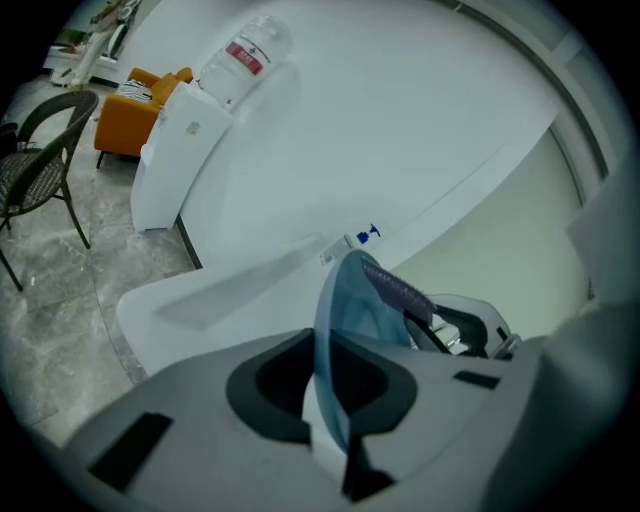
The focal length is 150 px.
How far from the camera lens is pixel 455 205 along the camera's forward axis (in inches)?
15.03

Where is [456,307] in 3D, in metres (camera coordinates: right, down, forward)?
(0.146, 0.055, 0.123)

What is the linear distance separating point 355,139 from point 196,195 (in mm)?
909

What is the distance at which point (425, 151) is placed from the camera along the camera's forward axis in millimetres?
382

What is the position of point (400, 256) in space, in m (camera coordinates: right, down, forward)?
(0.268, 0.003, 0.464)

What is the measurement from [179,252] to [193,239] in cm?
15.6

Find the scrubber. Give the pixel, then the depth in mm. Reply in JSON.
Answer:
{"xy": [400, 293], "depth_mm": 132}

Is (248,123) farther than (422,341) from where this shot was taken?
Yes

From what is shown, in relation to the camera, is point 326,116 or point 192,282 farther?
point 326,116

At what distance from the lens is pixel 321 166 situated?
496mm

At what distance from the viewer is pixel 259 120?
53.7 centimetres

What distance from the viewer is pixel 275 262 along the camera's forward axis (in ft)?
0.851

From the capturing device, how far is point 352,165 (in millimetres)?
465

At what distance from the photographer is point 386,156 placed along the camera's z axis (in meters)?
0.426

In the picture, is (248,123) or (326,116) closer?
(326,116)

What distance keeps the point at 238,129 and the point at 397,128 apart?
729 millimetres

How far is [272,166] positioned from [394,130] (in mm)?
480

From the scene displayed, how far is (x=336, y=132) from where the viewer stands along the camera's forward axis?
0.459 m

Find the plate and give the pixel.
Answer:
[338,310]
